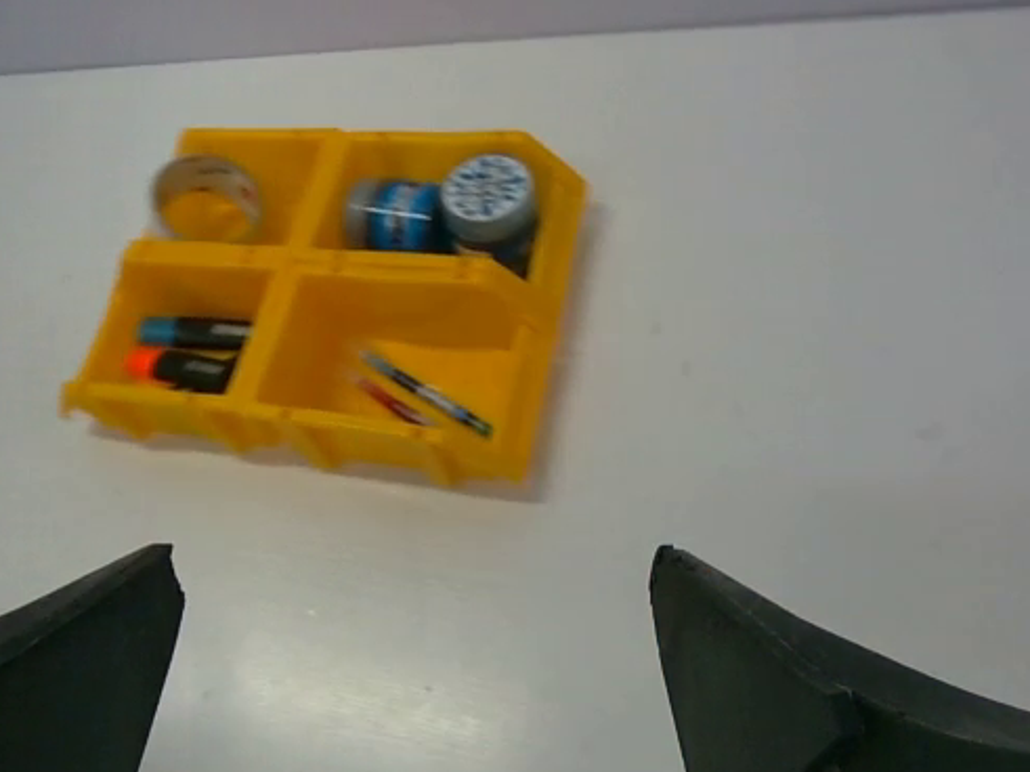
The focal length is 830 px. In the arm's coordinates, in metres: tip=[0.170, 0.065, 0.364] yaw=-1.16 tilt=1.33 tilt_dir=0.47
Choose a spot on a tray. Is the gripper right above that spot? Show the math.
Tray: at (470, 452)
Going straight down, the gripper lands at: (595, 767)
Gap right in the image ~ -0.057 m
Gap up in the image ~ 0.177 m
Image right, in the arm's axes = (cos(yaw), sin(yaw)) = (cos(-1.16), sin(-1.16)) = (0.399, -0.917)
Image up, in the arm's axes = (-sin(yaw), cos(yaw)) = (0.917, 0.399)
Move = gap right * image right + gap up * image up = -0.057 * (0.399, -0.917) + 0.177 * (0.917, 0.399) = (0.140, 0.123) m
Goal = tip + move = (0.170, 0.065) + (0.140, 0.123) = (0.310, 0.188) m
Length of the move = sqrt(0.140**2 + 0.123**2) = 0.186 m
Lined up (within 0.02 m)? 0.186 >= 0.02, so no
